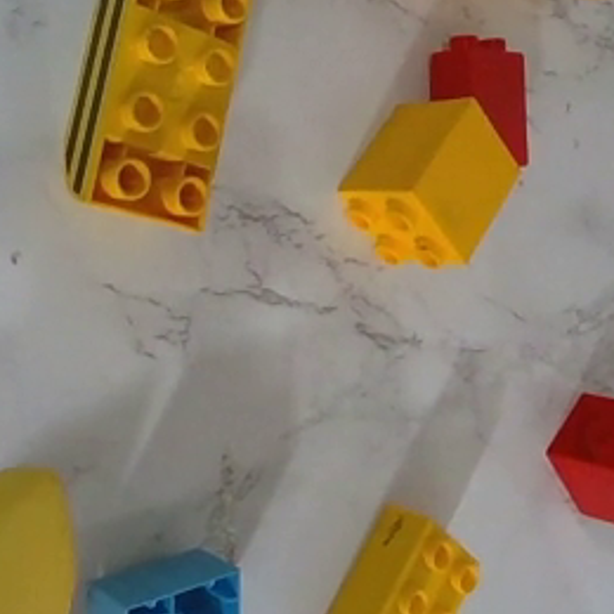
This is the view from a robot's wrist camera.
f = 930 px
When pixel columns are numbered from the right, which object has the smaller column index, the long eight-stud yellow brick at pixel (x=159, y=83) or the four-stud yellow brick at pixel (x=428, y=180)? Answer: the four-stud yellow brick
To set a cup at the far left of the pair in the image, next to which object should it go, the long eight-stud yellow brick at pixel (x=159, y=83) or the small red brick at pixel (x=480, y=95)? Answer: the long eight-stud yellow brick
